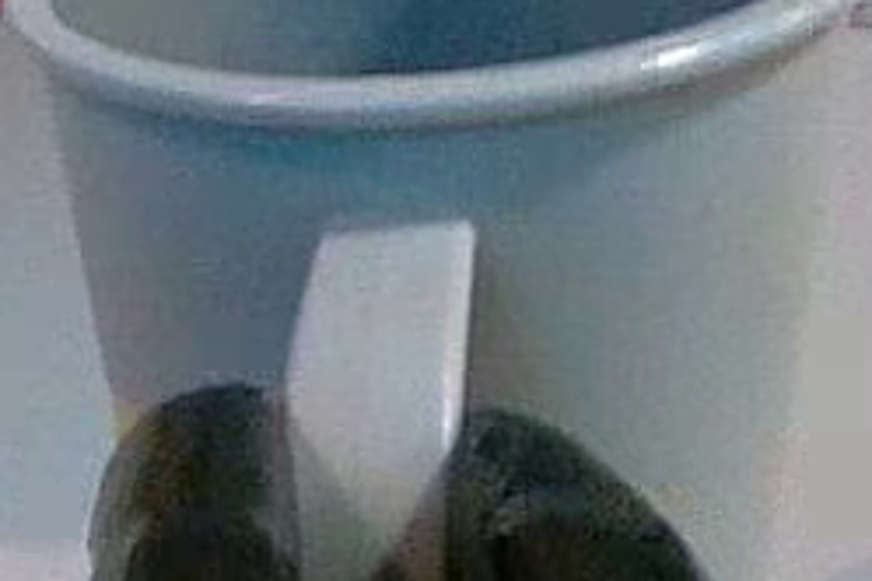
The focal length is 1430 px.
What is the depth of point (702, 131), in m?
0.105
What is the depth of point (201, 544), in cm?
7.1
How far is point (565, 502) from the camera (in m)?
0.077
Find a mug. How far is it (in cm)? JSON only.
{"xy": [362, 110], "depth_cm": 9.9}
